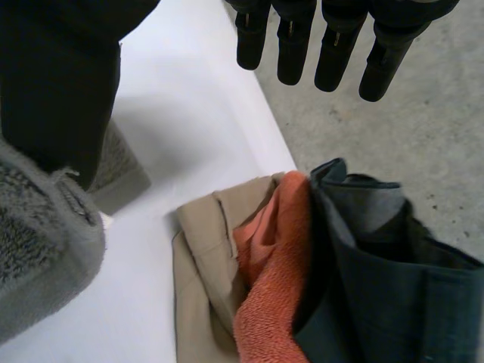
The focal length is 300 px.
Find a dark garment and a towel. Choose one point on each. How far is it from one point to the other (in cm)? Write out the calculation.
Dark garment: at (401, 302), depth ≈ 13.1 cm
Towel: at (273, 242), depth ≈ 22.7 cm
Offset in the image plane ≈ 4.6 cm
Depth offset = 22.7 − 13.1 = 9.6 cm
Total distance = √(offset in the image plane² + depth offset²) = √(4.6² + 9.6²) = 10.6 cm
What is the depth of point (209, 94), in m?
0.371
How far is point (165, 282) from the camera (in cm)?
21.8
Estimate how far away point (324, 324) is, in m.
0.156
